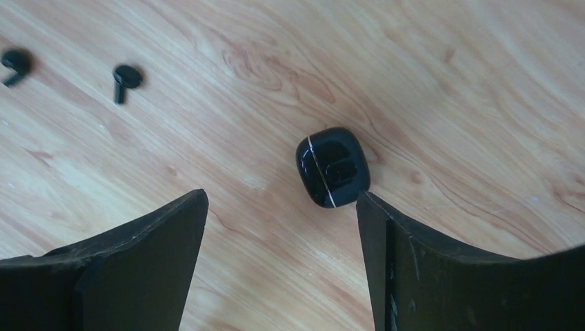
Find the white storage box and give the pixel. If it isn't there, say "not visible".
not visible
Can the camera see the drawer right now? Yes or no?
no
